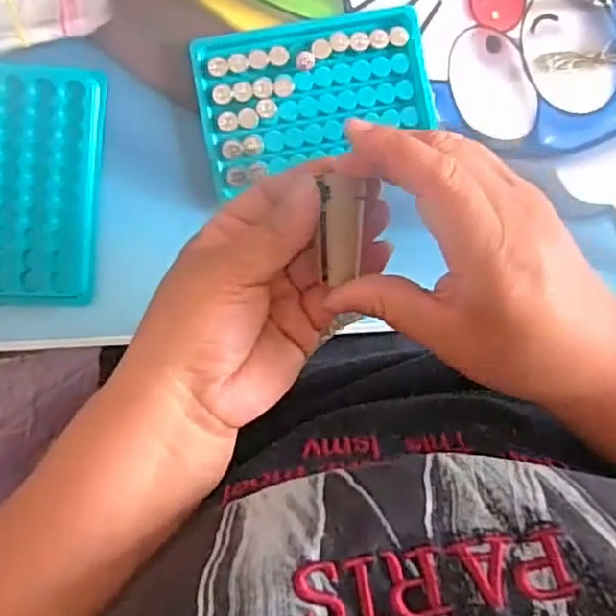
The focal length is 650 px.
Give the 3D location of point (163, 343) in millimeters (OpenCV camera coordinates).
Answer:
(-59, 13, 269)

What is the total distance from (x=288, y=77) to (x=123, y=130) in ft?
0.325

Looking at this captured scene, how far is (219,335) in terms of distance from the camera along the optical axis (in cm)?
26.9

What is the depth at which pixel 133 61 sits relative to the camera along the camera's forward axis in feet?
1.139

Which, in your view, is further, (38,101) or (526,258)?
(38,101)

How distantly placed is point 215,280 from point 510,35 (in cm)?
23.9

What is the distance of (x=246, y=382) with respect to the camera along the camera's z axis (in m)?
0.285

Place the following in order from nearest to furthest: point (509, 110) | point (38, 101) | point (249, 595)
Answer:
1. point (249, 595)
2. point (38, 101)
3. point (509, 110)

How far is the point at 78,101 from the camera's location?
340mm

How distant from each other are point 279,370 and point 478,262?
10.9 centimetres

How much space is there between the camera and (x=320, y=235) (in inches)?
11.33

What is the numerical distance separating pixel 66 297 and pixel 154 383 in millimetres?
123

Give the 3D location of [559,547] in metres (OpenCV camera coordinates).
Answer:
(0.080, 0.073, 0.223)

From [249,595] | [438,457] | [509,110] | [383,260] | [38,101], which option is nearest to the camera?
[249,595]

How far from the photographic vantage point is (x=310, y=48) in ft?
1.131

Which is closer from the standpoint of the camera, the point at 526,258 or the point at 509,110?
the point at 526,258

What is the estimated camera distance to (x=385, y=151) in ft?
0.745

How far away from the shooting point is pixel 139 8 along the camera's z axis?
34.1 cm

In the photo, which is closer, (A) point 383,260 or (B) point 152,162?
(A) point 383,260

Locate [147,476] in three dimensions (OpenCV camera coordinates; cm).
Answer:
(-6.3, 6.3, 26.9)

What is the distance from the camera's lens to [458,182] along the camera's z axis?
223mm

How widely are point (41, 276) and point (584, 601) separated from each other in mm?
288

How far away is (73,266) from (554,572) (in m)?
0.269
